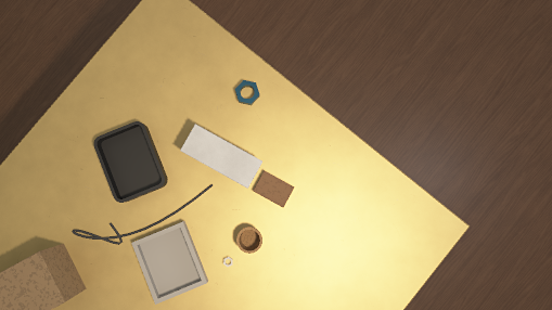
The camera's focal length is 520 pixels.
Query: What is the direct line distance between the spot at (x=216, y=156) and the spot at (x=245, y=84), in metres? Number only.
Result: 0.12
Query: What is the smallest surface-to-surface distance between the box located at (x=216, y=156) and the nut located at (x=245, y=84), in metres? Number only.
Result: 0.06
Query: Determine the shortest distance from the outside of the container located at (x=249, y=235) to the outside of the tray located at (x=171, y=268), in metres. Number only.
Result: 0.06
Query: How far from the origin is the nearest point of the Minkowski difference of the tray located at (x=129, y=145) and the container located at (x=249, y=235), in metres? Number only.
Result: 0.13
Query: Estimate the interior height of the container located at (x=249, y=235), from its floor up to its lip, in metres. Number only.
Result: 0.03
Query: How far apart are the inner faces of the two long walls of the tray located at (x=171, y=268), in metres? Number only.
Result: 0.07
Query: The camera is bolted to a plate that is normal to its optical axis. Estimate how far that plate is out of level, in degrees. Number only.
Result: 4
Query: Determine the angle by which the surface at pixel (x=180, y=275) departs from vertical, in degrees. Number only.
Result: 90
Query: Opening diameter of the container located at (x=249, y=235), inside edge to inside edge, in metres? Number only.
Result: 0.03
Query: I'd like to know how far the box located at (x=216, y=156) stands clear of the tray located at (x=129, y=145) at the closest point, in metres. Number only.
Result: 0.04
